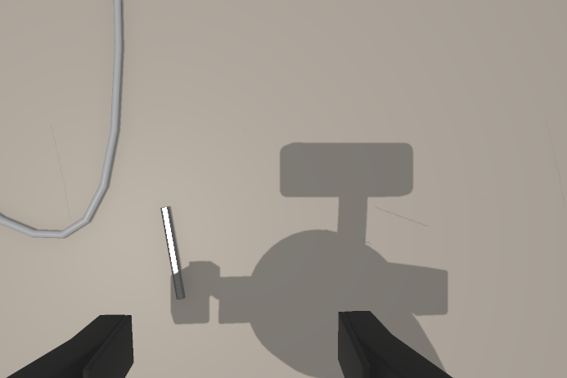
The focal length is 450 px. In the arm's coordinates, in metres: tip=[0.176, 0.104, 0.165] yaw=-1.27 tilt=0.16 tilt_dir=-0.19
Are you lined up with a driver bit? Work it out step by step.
Driver bit: pixel (173, 253)
Going straight down, the gripper lands at: (232, 284)
Error right in the picture ≈ -0.033 m
Error up in the picture ≈ 0.019 m
Picture right, in the arm's axes = (cos(yaw), sin(yaw)) = (cos(-1.27), sin(-1.27)) = (0.296, -0.955)
Picture up, in the arm's axes = (-sin(yaw), cos(yaw)) = (0.955, 0.296)
Move = error right × picture right + error up × picture up = -0.033 × (0.296, -0.955) + 0.019 × (0.955, 0.296) = (0.008, 0.037) m
Target = tip + move = (0.176, 0.104) + (0.008, 0.037) = (0.184, 0.141) m
Distance to move = √(0.008² + 0.037²) = 0.038 m
Lined up (within 0.02 m)? 0.038 ≥ 0.02, so no
